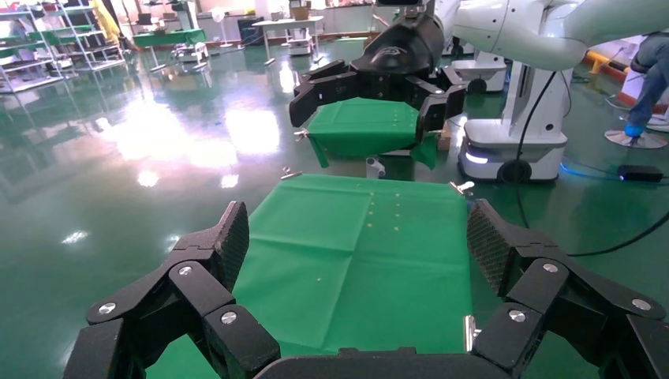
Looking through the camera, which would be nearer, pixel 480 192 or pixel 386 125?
pixel 386 125

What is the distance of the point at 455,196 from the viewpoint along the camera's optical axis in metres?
1.00

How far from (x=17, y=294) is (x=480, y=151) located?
2453 mm

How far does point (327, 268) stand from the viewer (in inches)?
30.52

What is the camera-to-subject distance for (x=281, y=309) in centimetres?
68.0

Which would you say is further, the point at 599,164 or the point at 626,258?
the point at 599,164

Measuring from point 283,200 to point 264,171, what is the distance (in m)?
1.59

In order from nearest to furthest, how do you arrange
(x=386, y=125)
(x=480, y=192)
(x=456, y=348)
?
(x=456, y=348) < (x=386, y=125) < (x=480, y=192)

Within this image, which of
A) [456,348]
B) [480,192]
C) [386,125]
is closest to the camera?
[456,348]

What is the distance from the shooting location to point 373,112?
1578 mm

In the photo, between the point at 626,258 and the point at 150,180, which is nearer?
the point at 626,258

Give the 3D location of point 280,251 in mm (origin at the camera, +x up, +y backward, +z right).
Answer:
(-138, -823, -131)

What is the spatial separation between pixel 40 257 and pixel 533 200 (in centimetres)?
266.5

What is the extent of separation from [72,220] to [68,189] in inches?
17.54

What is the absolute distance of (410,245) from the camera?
0.84 metres

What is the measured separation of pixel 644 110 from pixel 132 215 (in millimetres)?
3409

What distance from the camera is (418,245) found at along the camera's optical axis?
0.84m

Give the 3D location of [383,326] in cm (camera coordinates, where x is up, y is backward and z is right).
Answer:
(-25.2, -65.1, 9.1)

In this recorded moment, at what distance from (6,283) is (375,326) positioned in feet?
6.31

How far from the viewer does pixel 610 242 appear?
1603 millimetres

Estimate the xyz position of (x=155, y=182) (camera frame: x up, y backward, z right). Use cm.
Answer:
(7.7, -241.8, -127.0)

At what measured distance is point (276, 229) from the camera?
2.921 feet

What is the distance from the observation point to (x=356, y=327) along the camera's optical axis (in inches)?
25.52
